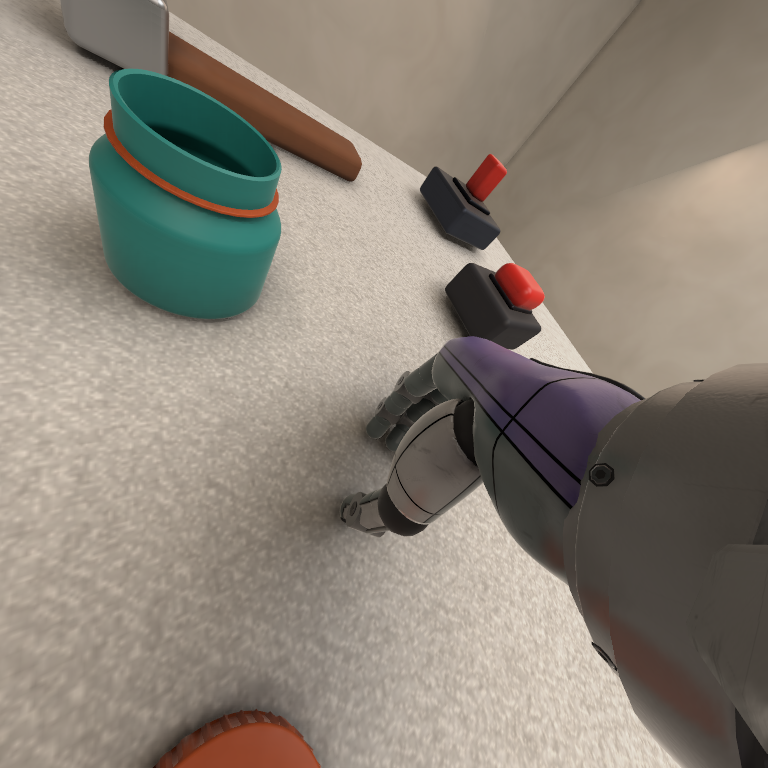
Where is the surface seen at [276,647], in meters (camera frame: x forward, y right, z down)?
(0.120, -0.046, 0.112)

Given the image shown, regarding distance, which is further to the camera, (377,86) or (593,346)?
(593,346)

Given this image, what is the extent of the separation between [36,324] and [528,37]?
333.6 cm

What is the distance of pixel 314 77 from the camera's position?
1.817 metres

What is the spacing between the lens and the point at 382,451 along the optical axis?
20.1cm

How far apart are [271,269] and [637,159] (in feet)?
10.454

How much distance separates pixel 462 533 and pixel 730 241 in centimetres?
288.4

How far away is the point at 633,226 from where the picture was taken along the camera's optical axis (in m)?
2.154

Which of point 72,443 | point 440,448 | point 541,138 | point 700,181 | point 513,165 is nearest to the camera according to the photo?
point 440,448

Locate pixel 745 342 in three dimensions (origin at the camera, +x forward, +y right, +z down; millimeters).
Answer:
(1778, 2290, -263)

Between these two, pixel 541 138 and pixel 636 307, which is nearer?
pixel 636 307

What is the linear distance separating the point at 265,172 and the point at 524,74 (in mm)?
3325

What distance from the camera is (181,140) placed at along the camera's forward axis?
154mm

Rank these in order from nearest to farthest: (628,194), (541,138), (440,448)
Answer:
(440,448)
(628,194)
(541,138)

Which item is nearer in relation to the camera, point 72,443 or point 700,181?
point 72,443

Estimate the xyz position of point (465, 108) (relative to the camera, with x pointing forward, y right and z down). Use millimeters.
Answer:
(2284, 663, -2241)

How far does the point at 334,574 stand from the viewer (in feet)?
0.477

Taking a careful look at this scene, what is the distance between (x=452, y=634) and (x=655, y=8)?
3.883 metres

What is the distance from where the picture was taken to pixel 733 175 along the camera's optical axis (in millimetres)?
1784

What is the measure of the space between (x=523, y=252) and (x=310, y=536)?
329.4 cm

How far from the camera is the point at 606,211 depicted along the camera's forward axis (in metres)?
2.274

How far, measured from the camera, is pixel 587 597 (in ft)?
0.148

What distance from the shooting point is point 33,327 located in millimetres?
128
